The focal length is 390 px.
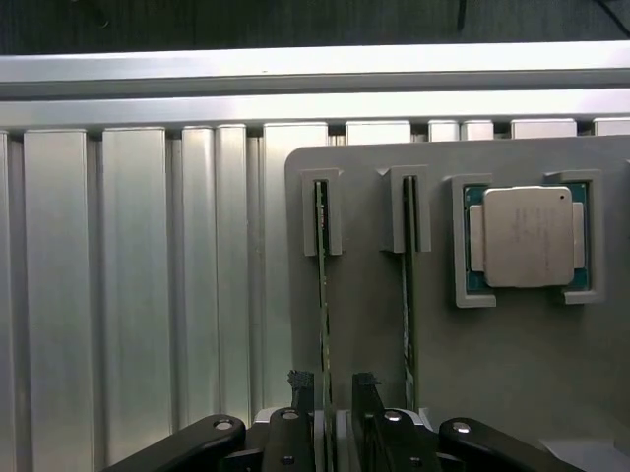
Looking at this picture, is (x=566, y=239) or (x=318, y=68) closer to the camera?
(x=566, y=239)

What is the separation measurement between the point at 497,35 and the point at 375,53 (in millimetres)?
1061

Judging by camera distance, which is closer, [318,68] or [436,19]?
[318,68]

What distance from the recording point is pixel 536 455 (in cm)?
8.6

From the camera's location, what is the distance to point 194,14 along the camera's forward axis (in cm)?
102.4

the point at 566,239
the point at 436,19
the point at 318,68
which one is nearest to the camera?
the point at 566,239

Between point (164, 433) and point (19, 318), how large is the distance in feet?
0.304

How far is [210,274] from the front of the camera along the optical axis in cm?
18.9

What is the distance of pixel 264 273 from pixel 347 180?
6.0 centimetres

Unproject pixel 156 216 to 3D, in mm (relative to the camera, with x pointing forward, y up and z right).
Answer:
(189, 12, -77)

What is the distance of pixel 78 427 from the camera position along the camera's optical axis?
190 millimetres

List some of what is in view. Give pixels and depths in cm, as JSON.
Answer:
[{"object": "grey holder plate", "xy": [532, 373], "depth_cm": 17.8}, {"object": "square silver CPU chip", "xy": [522, 237], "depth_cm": 16.4}]

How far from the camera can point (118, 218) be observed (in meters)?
0.189

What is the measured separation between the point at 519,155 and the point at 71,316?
229mm

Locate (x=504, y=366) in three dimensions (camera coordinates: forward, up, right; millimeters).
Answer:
(178, -58, 88)

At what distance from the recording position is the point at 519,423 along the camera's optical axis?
0.179 meters

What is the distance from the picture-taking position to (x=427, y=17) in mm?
1026

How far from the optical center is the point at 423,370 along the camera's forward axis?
0.178m
